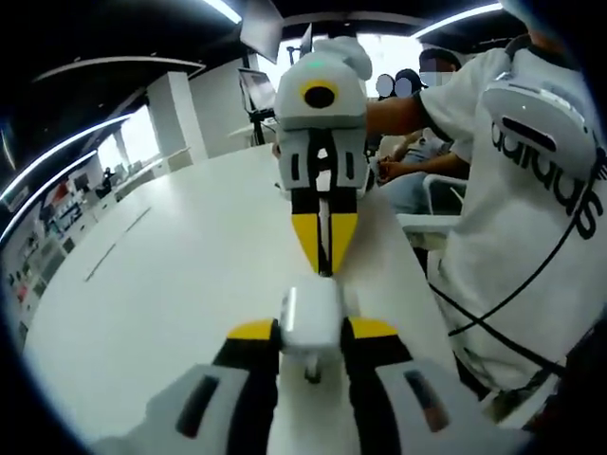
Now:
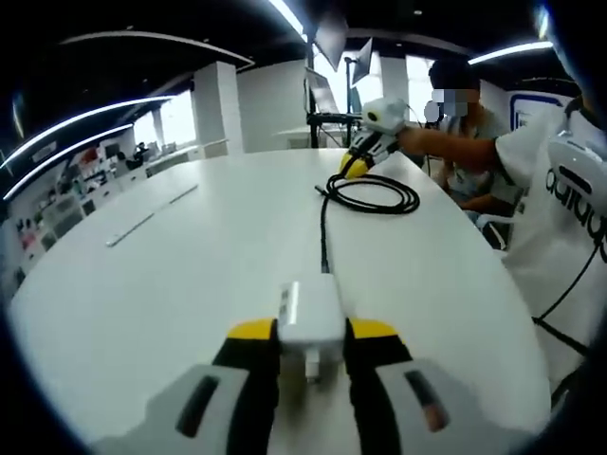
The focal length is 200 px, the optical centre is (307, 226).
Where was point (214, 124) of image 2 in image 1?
[174, 135]
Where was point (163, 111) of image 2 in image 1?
[124, 131]
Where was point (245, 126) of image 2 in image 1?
[204, 130]
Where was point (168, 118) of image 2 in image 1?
[129, 137]
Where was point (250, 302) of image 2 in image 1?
[166, 306]
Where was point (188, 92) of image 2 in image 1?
[144, 107]
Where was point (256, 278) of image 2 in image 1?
[172, 287]
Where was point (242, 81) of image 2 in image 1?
[195, 86]
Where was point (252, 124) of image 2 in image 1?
[211, 127]
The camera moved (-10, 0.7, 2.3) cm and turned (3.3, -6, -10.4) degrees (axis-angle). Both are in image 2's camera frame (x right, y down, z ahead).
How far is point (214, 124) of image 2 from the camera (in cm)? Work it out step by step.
Same point in image 1: (174, 135)
Lens distortion: too large to triangulate
Depth by eye ≈ 376.6 cm
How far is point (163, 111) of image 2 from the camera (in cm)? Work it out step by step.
Same point in image 1: (124, 131)
Lens distortion: too large to triangulate
Depth by eye ≈ 426.3 cm
